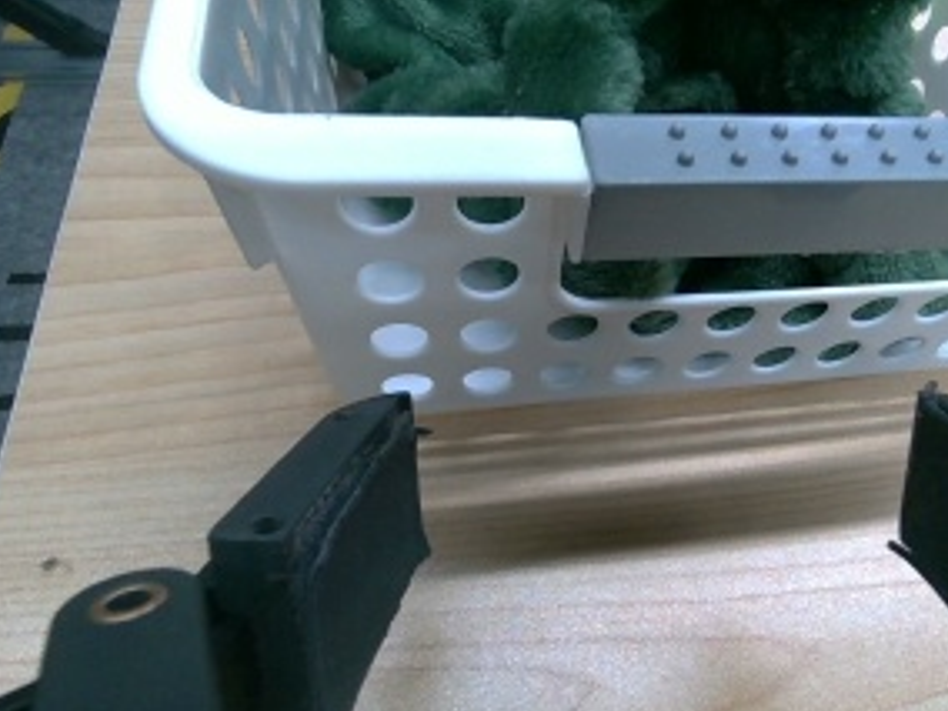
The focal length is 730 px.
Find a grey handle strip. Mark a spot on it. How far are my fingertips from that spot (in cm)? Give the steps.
Where the fingertips would meet: pixel (653, 438), depth ~ 11.2 cm
Grey handle strip: pixel (879, 185), depth ~ 8.5 cm
Ahead = object depth - fingertip depth = 8.5 - 11.2 = -2.7 cm
Right of the fingertips ~ 2.4 cm
Down from the fingertips ~ -3.2 cm
Straight-line distance = sqrt(ahead**2 + right**2 + down**2) = sqrt((-2.7)**2 + 2.4**2 + (-3.2)**2) = 4.8 cm
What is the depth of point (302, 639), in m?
0.065
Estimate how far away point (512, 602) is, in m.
0.127
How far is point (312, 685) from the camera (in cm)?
6.6
